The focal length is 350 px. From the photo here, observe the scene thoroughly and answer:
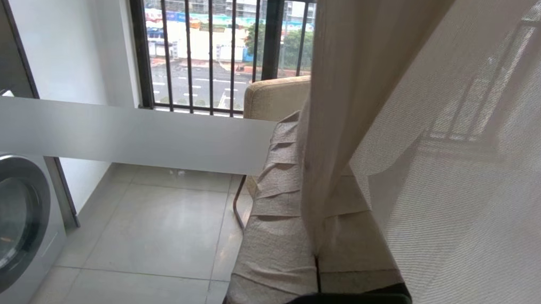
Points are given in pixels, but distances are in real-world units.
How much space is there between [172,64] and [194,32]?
0.231 meters

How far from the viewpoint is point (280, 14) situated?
1.716 meters

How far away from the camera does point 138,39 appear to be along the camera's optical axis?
72.25 inches

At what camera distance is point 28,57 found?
49.10 inches

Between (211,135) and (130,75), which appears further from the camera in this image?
(130,75)

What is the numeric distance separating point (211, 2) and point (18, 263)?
4.544ft

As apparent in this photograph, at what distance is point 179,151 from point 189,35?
160.2 centimetres

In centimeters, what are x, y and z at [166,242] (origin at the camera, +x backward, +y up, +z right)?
(-170.8, -44.9, -50.8)

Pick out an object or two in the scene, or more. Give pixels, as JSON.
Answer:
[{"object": "sheer curtain", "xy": [492, 159]}]

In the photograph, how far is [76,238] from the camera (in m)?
1.676

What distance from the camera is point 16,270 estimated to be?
4.170 ft

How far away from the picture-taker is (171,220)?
1812 mm

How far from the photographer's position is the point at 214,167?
0.364 metres

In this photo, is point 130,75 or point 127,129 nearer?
point 127,129

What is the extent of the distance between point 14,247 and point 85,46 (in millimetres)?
908

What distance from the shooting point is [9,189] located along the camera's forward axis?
3.950ft

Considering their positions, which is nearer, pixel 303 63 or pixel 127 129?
pixel 127 129

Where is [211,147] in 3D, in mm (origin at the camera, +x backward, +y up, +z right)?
(-363, 4, -61)
